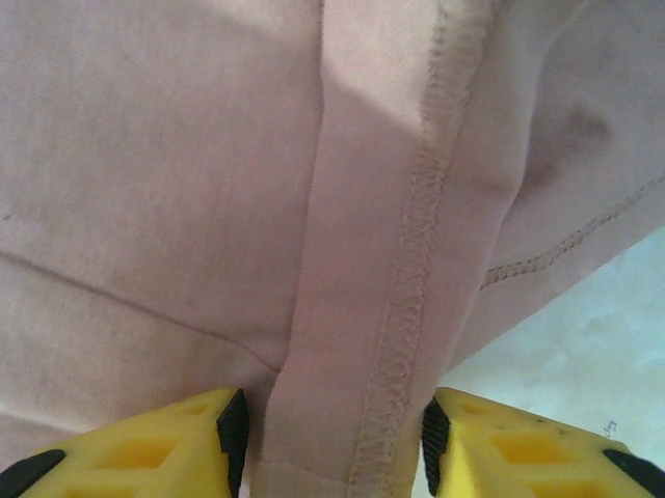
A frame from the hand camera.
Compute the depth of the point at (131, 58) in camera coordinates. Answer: Estimated at 8.3 cm.
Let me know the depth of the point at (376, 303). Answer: About 8.5 cm from the camera.
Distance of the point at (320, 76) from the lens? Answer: That's 8.8 cm.
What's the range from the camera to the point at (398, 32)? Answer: Somewhere near 7.6 cm.
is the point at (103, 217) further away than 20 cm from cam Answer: no
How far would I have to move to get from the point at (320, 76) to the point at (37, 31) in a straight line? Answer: 5.7 cm
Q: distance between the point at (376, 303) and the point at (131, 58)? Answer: Around 7.2 cm, point to point.
